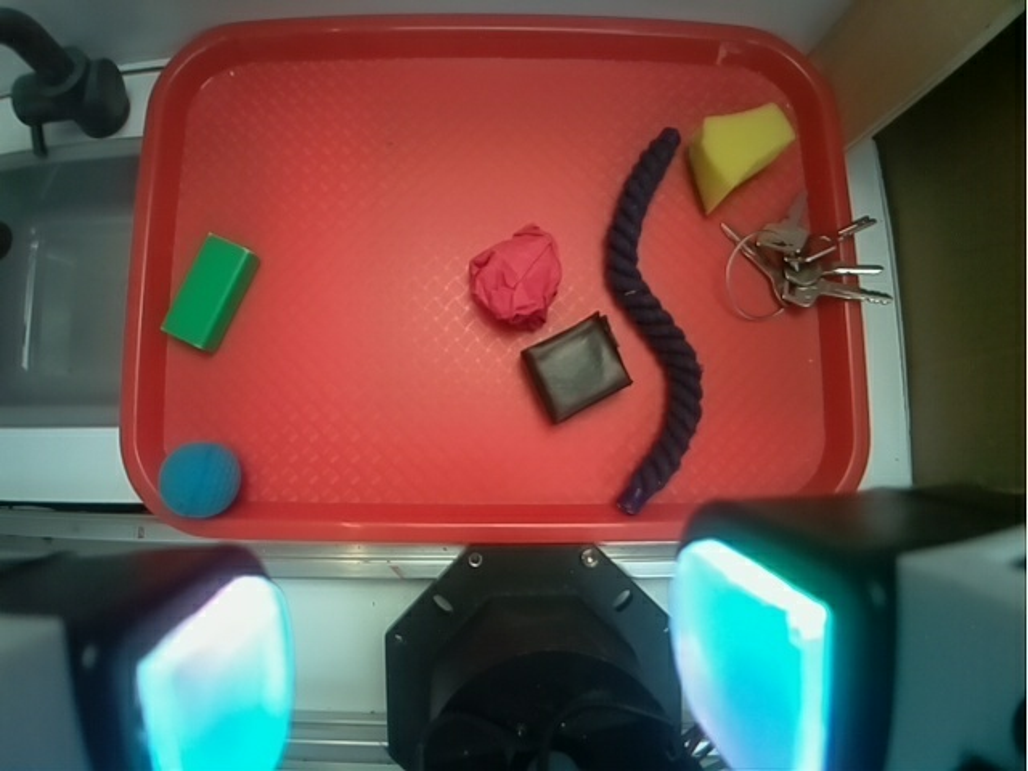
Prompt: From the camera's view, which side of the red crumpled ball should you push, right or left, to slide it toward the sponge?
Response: left

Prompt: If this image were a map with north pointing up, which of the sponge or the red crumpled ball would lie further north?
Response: the sponge

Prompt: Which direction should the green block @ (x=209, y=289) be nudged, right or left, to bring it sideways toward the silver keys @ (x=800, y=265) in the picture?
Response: right

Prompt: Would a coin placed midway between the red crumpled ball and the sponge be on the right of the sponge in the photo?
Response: no

